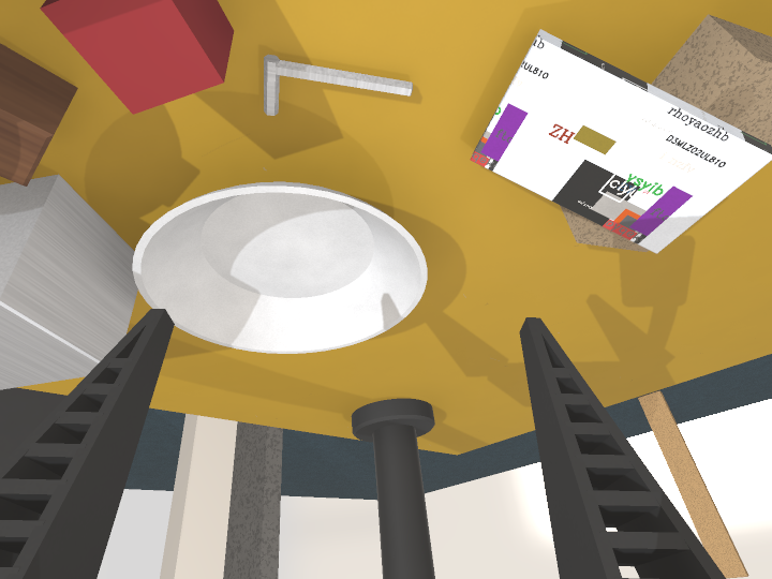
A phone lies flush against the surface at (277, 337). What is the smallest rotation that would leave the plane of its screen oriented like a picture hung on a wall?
Approximately 38°.
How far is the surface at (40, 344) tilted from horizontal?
Approximately 0°.
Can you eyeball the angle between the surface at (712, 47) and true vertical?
Approximately 0°.
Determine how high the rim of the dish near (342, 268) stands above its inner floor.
Approximately 26 mm.
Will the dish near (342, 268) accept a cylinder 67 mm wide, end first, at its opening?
Yes.
